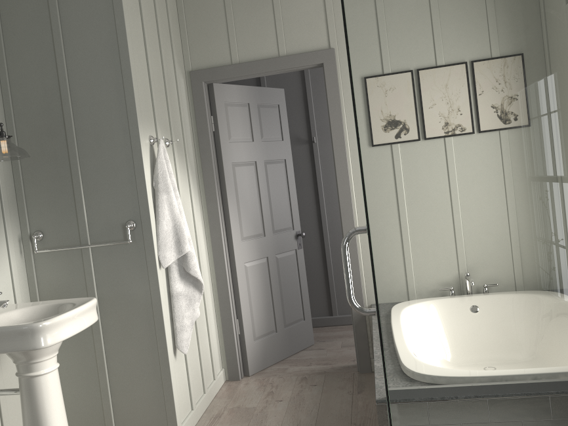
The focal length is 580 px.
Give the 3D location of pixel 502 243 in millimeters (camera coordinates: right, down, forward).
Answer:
(380, 53, 1027)

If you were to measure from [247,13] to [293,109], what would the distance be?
1.42 metres

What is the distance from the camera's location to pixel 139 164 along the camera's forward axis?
120 inches

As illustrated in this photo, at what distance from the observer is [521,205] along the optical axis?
40.1 inches

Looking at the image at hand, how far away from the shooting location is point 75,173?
3085 millimetres

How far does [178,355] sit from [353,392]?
45.0 inches

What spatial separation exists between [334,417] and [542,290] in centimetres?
249

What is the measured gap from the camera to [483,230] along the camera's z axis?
3.38 ft

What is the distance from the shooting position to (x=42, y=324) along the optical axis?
235cm

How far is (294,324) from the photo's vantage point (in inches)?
181

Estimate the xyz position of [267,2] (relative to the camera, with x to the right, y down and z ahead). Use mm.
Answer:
(-112, -1421, 3908)

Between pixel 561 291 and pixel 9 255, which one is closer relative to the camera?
pixel 561 291

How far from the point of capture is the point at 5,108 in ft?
10.2

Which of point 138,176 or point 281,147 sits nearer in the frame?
point 138,176

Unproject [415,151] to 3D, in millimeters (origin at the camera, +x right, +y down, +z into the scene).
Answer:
(232, -110, 1036)

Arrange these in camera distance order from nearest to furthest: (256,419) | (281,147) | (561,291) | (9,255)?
(561,291) → (9,255) → (256,419) → (281,147)

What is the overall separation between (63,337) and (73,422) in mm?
1005

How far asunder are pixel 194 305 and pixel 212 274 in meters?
0.81

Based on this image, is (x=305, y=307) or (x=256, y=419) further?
(x=305, y=307)

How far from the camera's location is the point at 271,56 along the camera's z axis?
12.9ft

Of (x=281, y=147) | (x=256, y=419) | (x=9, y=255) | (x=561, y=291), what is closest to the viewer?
(x=561, y=291)

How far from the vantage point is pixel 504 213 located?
1.02 metres

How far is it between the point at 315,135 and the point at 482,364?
4.28m
